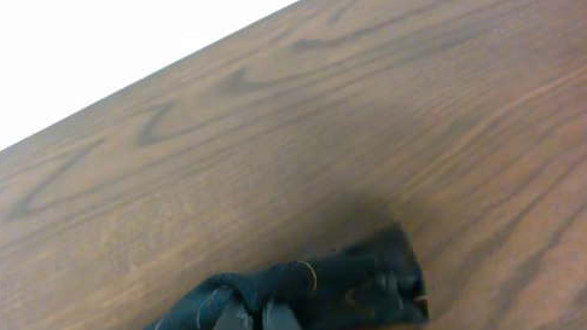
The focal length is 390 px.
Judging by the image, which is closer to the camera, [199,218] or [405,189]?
[405,189]

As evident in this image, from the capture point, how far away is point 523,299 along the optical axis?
8.05 inches

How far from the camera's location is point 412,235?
0.777 ft

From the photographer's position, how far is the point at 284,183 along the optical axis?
0.921 ft

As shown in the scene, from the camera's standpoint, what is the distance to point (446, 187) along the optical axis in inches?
9.85

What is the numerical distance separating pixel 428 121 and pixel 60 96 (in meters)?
0.33

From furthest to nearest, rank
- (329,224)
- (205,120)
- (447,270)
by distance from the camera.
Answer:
(205,120), (329,224), (447,270)

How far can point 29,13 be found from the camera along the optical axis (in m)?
0.30

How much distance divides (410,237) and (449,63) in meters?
0.15

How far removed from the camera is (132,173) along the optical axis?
0.32m

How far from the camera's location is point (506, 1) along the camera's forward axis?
0.34m

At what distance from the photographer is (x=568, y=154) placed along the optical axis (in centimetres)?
24.5

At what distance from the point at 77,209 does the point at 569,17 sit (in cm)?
40.9

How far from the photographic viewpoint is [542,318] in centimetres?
19.8

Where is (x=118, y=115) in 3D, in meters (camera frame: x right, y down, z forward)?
(-0.174, -0.050, 0.377)

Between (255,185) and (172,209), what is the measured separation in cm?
6.7

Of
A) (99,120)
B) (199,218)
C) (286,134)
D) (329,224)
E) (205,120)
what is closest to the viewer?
(329,224)

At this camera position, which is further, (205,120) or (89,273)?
(205,120)

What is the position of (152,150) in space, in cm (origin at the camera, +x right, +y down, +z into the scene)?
(-12.4, -1.3, 33.5)

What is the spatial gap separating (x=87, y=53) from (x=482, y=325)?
363 mm

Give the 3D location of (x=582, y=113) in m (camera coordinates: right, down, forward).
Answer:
(0.177, -0.032, 0.259)

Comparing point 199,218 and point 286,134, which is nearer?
point 199,218

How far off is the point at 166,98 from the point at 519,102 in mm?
291
